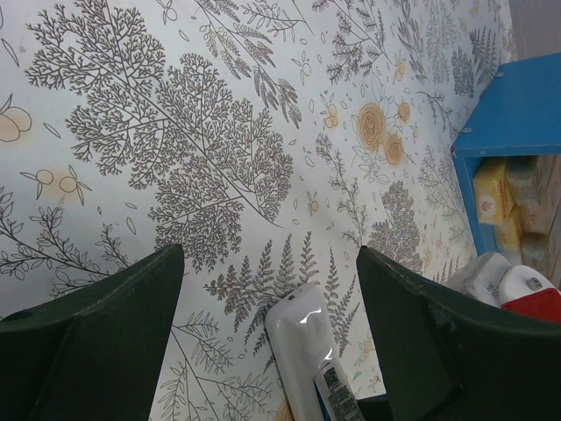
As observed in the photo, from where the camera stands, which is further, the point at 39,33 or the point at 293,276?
the point at 293,276

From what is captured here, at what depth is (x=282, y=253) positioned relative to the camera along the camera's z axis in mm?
234

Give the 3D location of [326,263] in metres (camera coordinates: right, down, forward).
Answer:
(0.041, 0.038, 0.266)

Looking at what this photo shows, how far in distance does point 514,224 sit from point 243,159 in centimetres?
42.1

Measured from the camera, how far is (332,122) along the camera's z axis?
25.5 cm

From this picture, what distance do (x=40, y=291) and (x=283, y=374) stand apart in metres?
0.16

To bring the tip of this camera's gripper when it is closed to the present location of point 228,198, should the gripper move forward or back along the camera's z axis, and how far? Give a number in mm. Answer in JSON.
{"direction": "forward", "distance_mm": 52}

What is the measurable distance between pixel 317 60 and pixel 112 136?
0.15 meters

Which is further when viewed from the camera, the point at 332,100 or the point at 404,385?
the point at 332,100

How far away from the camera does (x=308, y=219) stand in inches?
9.77

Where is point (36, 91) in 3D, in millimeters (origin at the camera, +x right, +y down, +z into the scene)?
(-96, -49, 137)

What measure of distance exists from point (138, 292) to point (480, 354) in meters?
0.09

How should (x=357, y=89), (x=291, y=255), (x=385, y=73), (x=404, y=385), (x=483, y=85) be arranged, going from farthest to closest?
(x=483, y=85) > (x=385, y=73) > (x=357, y=89) > (x=291, y=255) > (x=404, y=385)

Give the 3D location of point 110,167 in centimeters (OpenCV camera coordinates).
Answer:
(-7.5, -2.1, 15.8)

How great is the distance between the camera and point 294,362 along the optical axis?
23.0 centimetres

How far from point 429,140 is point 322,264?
19.6 centimetres

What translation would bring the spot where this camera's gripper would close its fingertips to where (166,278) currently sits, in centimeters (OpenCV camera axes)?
(-3.9, 0.6, -2.0)

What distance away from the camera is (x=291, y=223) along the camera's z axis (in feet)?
0.78

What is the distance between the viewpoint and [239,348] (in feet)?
0.71

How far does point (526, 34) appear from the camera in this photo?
0.53 meters

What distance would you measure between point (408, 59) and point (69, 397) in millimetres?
348

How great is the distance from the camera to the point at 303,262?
249 millimetres

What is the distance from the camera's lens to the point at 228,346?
0.21 meters

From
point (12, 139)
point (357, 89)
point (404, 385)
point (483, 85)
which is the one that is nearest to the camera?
point (404, 385)

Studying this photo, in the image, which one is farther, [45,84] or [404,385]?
[45,84]

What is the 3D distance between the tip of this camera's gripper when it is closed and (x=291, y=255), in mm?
93

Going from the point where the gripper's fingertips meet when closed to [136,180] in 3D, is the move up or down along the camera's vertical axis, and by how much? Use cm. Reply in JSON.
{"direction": "up", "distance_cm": 3.4}
